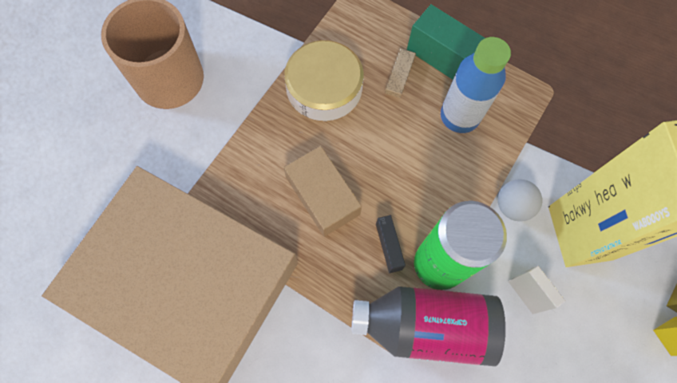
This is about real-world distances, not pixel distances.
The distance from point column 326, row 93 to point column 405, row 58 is 110 mm.
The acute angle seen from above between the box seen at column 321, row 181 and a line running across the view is 58 deg.
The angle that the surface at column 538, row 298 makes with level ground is 90 deg.
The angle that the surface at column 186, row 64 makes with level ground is 89 deg.
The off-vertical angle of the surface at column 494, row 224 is 90 deg.
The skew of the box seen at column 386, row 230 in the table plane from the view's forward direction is 17 deg.
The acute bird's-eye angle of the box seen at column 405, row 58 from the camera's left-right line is 71 deg.
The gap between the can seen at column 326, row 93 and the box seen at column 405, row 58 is 26 mm.
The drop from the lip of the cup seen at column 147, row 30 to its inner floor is 83 mm.
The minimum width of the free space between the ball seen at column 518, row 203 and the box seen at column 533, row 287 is 51 mm.
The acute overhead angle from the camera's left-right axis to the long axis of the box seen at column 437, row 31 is 37 deg.
